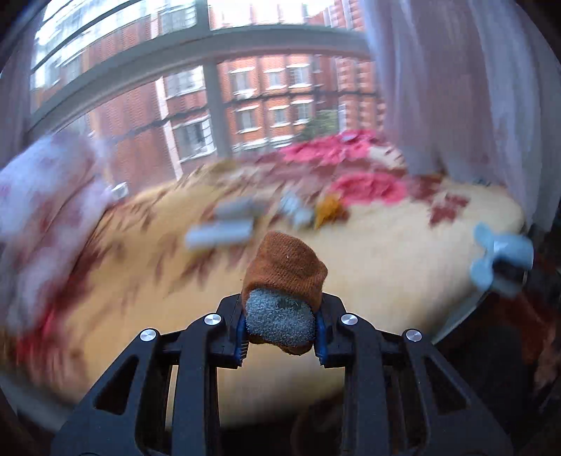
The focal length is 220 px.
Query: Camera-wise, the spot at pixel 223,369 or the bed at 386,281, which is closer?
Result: the spot at pixel 223,369
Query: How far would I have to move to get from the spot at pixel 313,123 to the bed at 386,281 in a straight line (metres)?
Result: 0.807 m
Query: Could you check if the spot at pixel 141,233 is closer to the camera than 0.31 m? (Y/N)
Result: N
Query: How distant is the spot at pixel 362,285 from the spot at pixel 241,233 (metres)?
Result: 0.220 m
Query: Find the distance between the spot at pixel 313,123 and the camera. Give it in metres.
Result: 0.857 m
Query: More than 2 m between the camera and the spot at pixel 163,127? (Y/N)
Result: N
